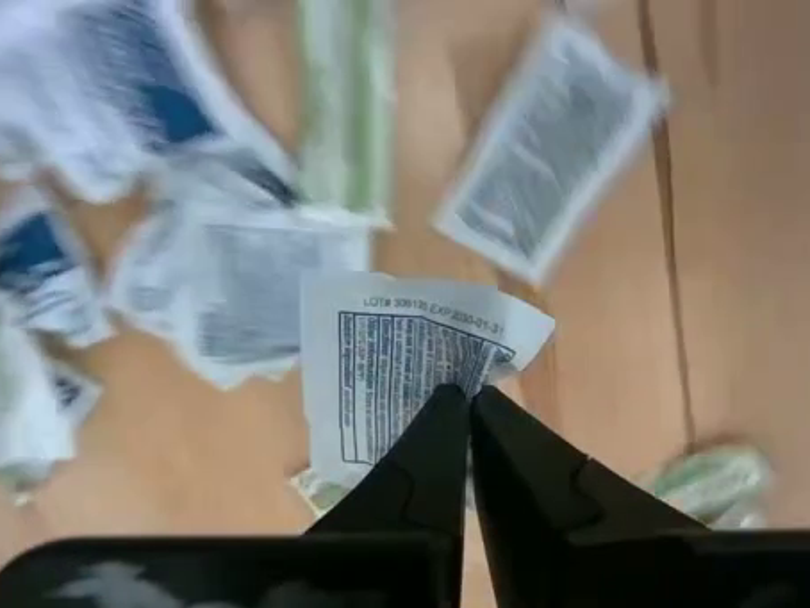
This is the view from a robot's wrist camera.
Let's figure out how wide the white printed paper packet at [578, 107] is.
3.5 cm
Estimate the physical length of the white printed paper packet at [578, 107] from the picture.
5.6 cm
Depth estimate for the white printed paper packet at [578, 107], please.
13.9 cm
